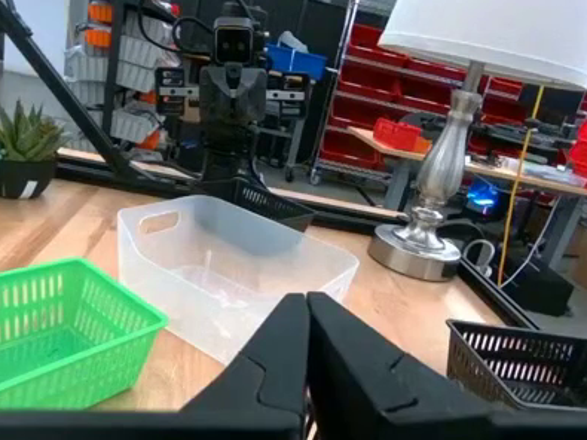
**Give an estimate of the distance between pixel 583,149 and pixel 500,122. Report lengths in centimetres.**
97.2 cm

**Need depth of pixel 269,266 from the camera. Report lengths in centimetres.**
51.1 cm

**I'm trying to figure out if pixel 583,149 or pixel 440,195 is closer to the camera. Which?**
Pixel 440,195

**What is the distance between the camera and pixel 341,257 (centimetres)?**
46.0 cm

**Estimate the distance between the camera and pixel 100,144. Report lengths in centimetres.**
69.3 cm

**Depth estimate for pixel 500,122, please. Report lengths in centimetres.**
361.6 cm

**How far from the camera would you say pixel 373,195 is (centimetres)?**
405.8 cm

**Determine the distance from pixel 440,195 to pixel 373,195. Report lengths in centimetres.**
342.3 cm

